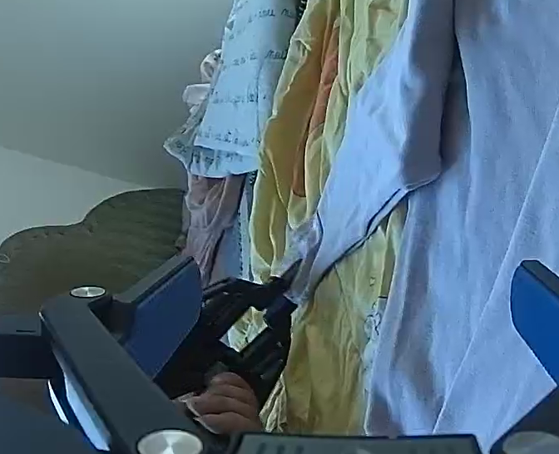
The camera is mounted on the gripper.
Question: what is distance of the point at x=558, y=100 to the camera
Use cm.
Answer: 20.9

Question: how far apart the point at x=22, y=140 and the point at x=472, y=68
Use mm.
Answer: 2284

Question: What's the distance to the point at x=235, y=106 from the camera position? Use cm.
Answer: 100.0

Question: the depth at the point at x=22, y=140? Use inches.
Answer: 89.0

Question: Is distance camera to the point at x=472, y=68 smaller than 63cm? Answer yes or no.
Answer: Yes.

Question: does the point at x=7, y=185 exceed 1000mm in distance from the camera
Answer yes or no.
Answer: Yes.

